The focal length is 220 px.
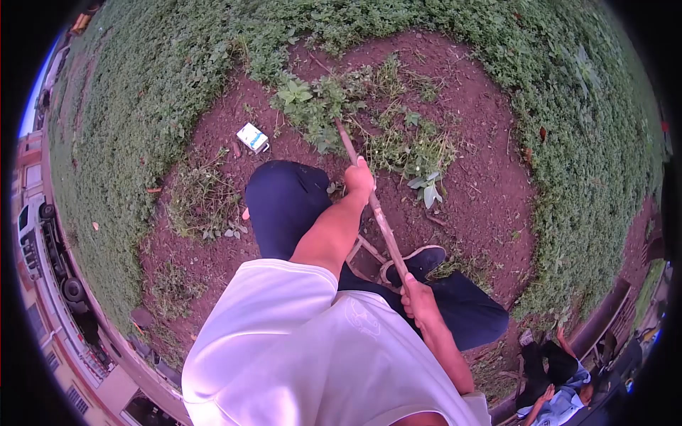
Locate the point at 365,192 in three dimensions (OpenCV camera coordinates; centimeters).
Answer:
(4.6, -4.4, 52.4)

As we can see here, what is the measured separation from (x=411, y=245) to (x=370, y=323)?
58.2 centimetres

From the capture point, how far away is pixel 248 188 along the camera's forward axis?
0.346 metres

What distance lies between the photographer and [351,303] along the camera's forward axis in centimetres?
27.0

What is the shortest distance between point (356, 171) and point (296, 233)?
0.260m

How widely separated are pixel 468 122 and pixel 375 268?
0.693 m

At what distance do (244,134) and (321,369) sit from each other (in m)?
0.794

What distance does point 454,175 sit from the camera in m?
0.726

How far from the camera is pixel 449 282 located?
59.9 cm

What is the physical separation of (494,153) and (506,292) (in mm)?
762

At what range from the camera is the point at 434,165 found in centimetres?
66.5

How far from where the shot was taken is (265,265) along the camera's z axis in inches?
9.72

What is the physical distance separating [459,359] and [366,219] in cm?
58.1

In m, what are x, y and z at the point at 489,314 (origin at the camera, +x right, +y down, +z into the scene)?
(0.360, 0.260, 0.414)

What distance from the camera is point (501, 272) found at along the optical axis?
854 millimetres

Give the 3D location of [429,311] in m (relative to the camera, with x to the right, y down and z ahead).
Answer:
(0.175, 0.211, 0.401)

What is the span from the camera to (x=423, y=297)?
41.8cm

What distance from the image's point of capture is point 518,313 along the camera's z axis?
0.873 m
